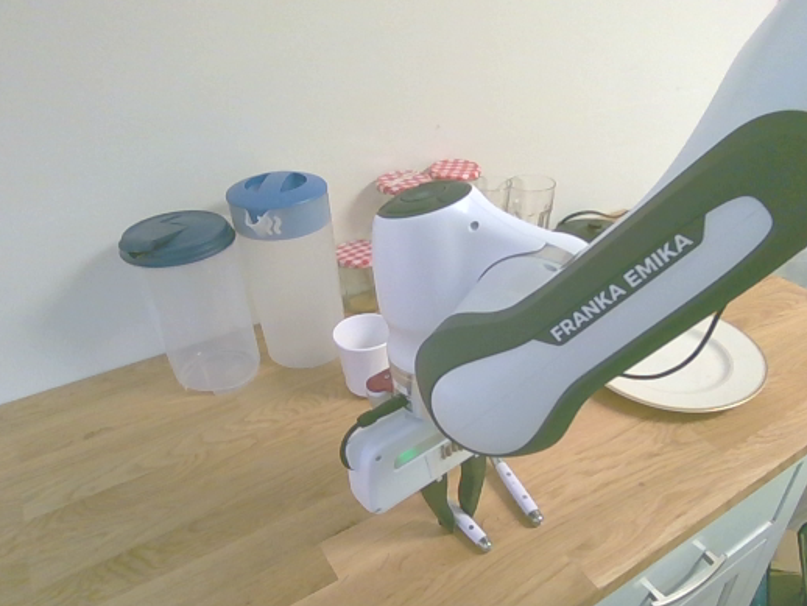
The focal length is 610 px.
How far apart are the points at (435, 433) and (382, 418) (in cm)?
5.6
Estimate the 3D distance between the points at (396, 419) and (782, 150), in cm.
33.9
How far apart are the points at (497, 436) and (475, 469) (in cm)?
24.8
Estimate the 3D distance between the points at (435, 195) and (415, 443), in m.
0.203
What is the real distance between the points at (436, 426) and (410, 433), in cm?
2.6
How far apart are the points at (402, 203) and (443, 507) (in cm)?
29.7
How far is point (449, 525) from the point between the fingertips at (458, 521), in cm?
2.8
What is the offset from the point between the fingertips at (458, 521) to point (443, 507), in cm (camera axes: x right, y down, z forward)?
-1.5, -2.5, -4.8
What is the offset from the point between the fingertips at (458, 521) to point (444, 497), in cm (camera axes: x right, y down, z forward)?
-1.3, -3.5, -5.3
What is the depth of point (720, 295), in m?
0.284
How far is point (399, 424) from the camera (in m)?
0.500
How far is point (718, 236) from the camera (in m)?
0.271
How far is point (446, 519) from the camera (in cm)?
59.8
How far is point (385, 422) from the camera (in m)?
0.496
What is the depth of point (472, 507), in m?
0.623
